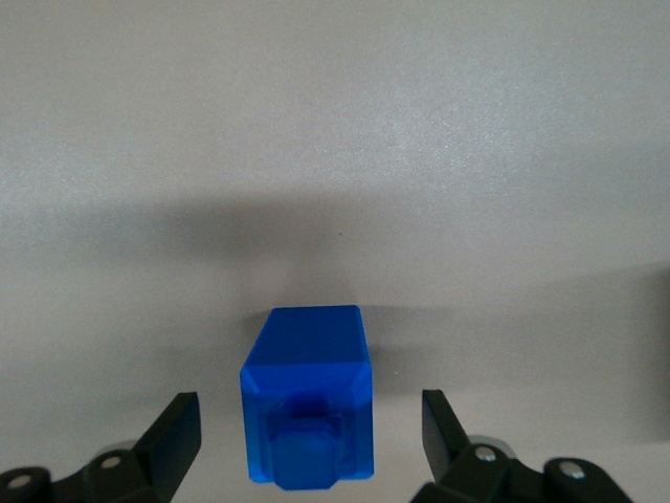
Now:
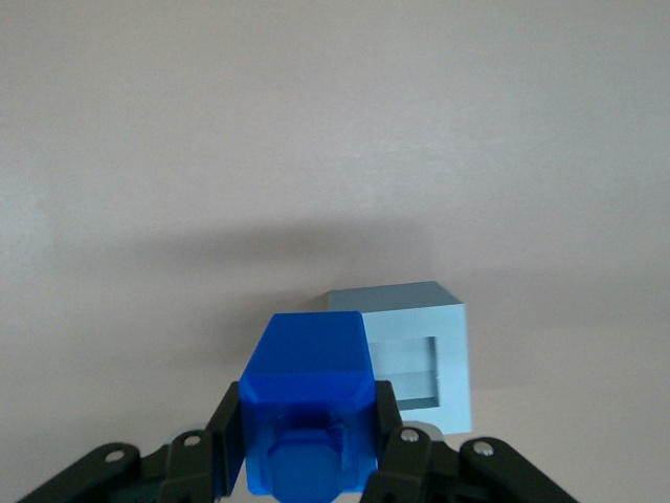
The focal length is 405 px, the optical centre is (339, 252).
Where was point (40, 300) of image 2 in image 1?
[202, 273]
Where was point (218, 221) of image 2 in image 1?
[519, 137]
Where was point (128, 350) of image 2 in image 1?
hidden
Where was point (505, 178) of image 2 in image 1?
out of view
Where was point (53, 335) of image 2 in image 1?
[222, 333]
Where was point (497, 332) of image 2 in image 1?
out of view
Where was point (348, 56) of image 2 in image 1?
out of view
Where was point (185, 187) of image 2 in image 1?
[468, 74]
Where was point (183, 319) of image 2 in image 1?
[444, 305]
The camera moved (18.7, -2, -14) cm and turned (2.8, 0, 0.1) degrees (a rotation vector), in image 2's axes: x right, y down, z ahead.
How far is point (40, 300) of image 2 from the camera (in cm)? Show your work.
Same point in image 1: (202, 273)
Lens distortion: small
With the camera's turn undone = (202, 273) rotated by (-2.8, 0, -0.1) degrees = (202, 293)
Parallax in x = 202 - 40 = 162 px
Pixels from centre = 202 - 339 = -137 px
Depth = (focal length × move right - pixels from centre × move ahead) / parallax = (405 × 18.7 - (-137) × (-14)) / 162 = (7573.5 - 1918) / 162 = 5655.5 / 162 = 34.9 cm
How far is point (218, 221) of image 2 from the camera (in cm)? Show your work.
Same point in image 1: (519, 137)
Lens distortion: small
With the camera's turn undone = (519, 137) rotated by (-2.8, 0, -0.1) degrees = (517, 158)
Parallax in x = 517 - 218 = 299 px
Pixels from centre = 517 - 339 = 178 px
Depth = (focal length × move right - pixels from centre × move ahead) / parallax = (405 × 18.7 - 178 × (-14)) / 299 = (7573.5 - (-2492)) / 299 = 10065.5 / 299 = 33.7 cm
